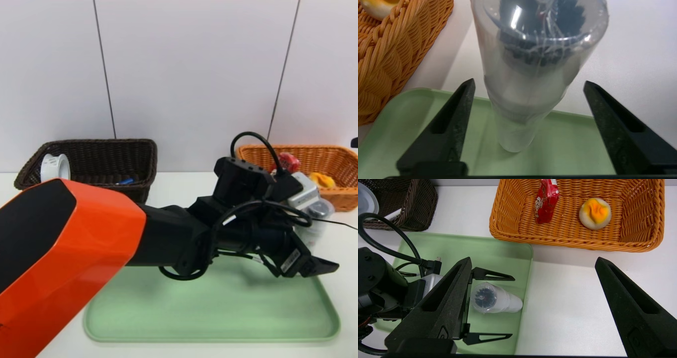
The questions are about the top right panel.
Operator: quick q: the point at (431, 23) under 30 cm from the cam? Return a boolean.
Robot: true
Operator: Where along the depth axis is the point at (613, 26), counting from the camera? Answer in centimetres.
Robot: The range from the camera to the point at (613, 26) is 27.3 cm.
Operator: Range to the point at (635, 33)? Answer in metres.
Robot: In this image, the depth of the point at (635, 33) is roughly 0.266 m.
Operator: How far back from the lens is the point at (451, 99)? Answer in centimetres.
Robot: The range from the camera to the point at (451, 99) is 9.5 cm.
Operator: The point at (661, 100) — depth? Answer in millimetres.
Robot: Measured from the camera, the point at (661, 100) is 205 mm away.
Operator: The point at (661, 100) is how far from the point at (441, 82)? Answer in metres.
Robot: The point at (661, 100) lies at a distance from the point at (441, 82) of about 0.285 m.
